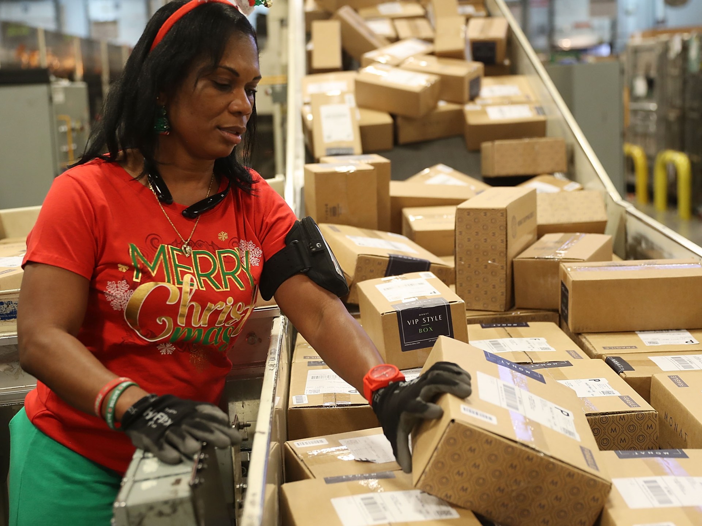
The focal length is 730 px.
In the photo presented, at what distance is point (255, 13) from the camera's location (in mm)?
9005

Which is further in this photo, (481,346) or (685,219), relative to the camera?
(685,219)

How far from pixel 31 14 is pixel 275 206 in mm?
19128

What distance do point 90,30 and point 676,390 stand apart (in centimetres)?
1877

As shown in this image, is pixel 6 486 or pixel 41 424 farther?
pixel 6 486

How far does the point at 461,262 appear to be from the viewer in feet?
8.76

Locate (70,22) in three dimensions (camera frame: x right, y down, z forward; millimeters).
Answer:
(-7049, -6048, 18107)

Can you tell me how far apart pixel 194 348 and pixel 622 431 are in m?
1.08

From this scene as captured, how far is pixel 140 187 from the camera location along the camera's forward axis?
1516 mm

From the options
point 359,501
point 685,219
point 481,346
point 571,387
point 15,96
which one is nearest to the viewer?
point 359,501

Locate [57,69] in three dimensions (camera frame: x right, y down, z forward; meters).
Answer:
(-3.18, -2.10, 7.80)

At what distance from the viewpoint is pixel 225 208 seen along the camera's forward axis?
5.35ft

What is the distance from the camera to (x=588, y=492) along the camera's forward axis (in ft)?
4.35

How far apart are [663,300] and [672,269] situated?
134 millimetres

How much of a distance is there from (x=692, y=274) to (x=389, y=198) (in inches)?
55.8

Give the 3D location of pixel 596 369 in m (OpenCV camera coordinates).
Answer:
(0.71, 0.31, 2.12)

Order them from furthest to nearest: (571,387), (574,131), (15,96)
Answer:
1. (15,96)
2. (574,131)
3. (571,387)

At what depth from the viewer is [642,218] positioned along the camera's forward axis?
10.7 ft

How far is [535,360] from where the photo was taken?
2.22 metres

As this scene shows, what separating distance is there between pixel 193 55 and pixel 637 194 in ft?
30.6

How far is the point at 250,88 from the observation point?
1.59 meters

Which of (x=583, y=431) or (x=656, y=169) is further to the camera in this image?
(x=656, y=169)

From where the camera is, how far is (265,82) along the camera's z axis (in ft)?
16.5
